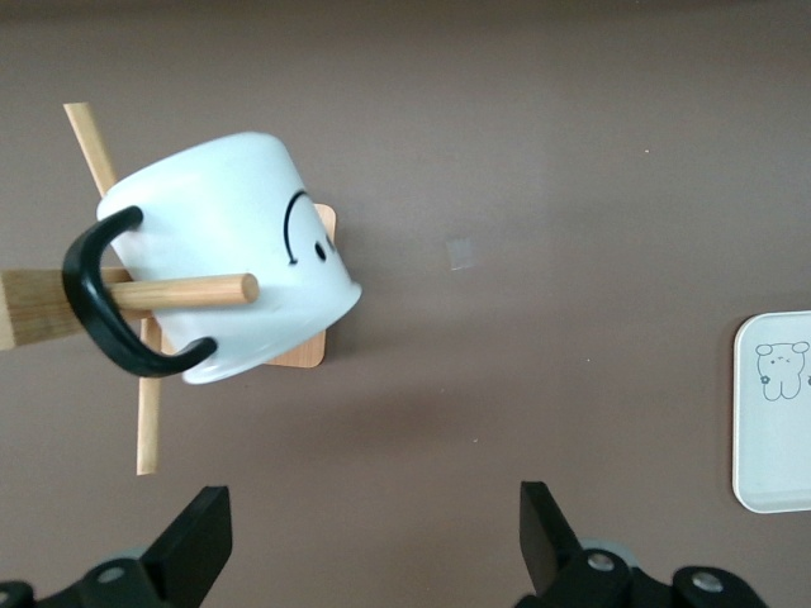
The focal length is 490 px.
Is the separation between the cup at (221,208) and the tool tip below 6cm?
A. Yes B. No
B
